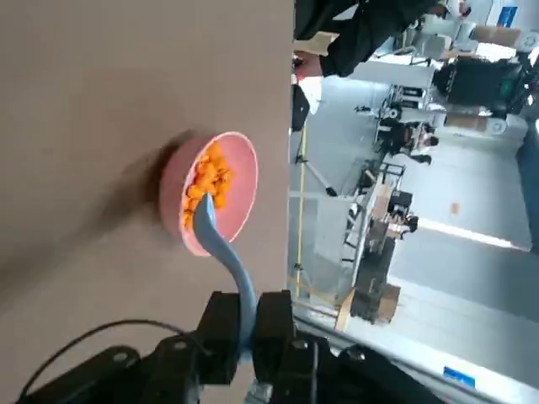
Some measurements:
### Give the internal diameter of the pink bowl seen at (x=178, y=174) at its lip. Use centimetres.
around 13.2cm

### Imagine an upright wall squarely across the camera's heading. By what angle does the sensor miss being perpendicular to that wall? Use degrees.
around 68°

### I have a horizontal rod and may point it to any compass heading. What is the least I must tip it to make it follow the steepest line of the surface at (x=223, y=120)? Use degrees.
around 0°

